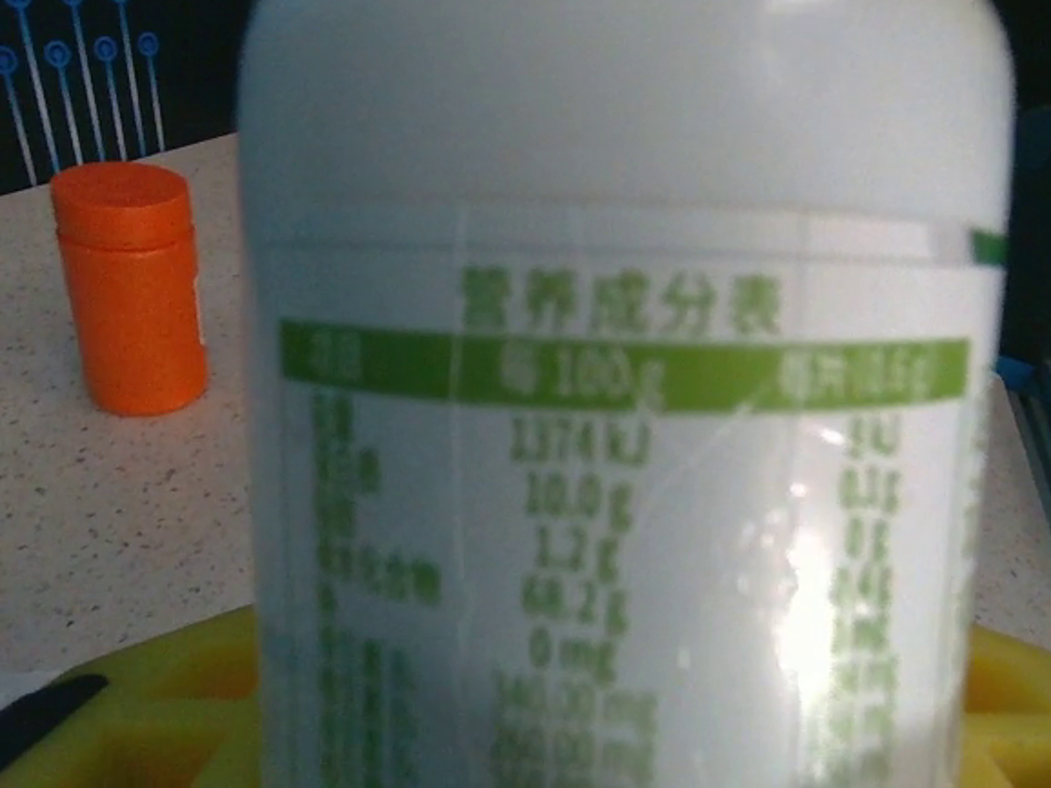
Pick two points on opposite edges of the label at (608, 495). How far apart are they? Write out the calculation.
Real span ≈ 5.1 cm
Edge pixels: (259, 495), (975, 495)
Apparent span = 975 - 259 = 716 px
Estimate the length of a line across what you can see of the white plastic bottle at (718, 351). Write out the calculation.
Real span ≈ 5.3 cm
Edge pixels: (250, 351), (993, 351)
Apparent span = 993 - 250 = 743 px
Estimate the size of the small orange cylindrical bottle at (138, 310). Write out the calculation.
Real span ≈ 11.7 cm
Edge pixels: (114, 163), (156, 414)
Apparent span = √((156 - 114)² + (414 - 163)²) = 254 px
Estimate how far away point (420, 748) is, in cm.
4.5
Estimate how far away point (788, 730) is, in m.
0.044
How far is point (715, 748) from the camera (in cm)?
4.3
